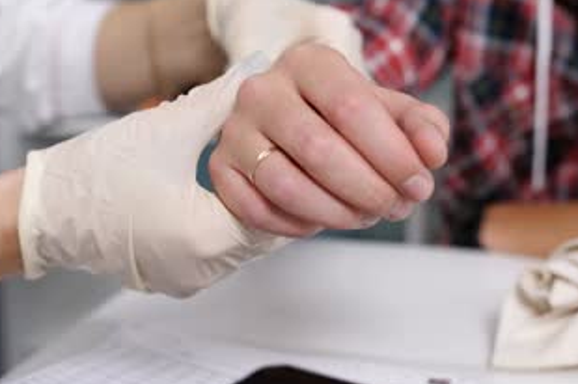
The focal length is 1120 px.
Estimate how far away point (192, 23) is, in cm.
76.5
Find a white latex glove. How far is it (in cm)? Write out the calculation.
Location: (138, 198)
Opposite edges: (21, 245), (267, 64)
Span in pixels = √((267 - 21)² + (245 - 64)²) = 305 px
Real span ≈ 14.3 cm
Distance from the camera = focal length × real span / span in pixels = 1120 × 14.3 / 305 = 52.5 cm
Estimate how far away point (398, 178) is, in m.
0.501
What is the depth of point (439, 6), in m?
0.880
